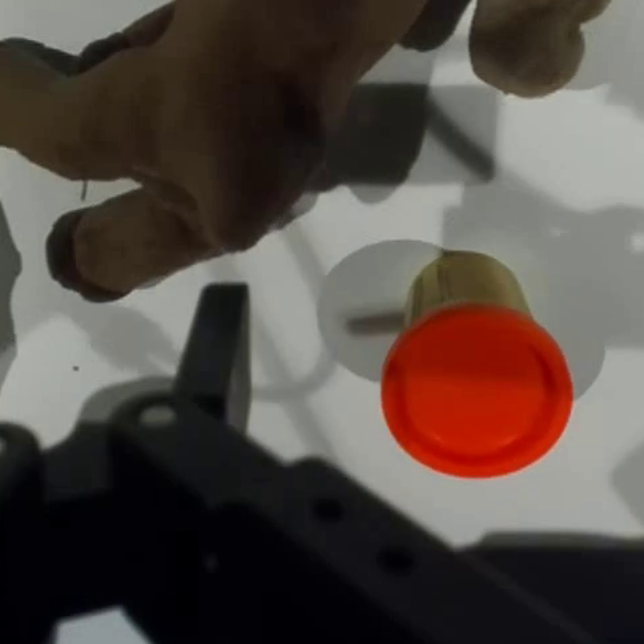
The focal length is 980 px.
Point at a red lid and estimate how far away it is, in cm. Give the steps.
Location: (477, 390)
Edge pixels: (382, 391), (571, 391)
Size in pixels = 571 - 382 = 189 px
Real size ≈ 5.1 cm
Distance from the camera = focal length · real size / size in pixels = 980 · 5.1 / 189 = 26.4 cm
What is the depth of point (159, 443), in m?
0.109
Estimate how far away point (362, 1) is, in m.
0.224
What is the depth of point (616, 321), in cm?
31.4
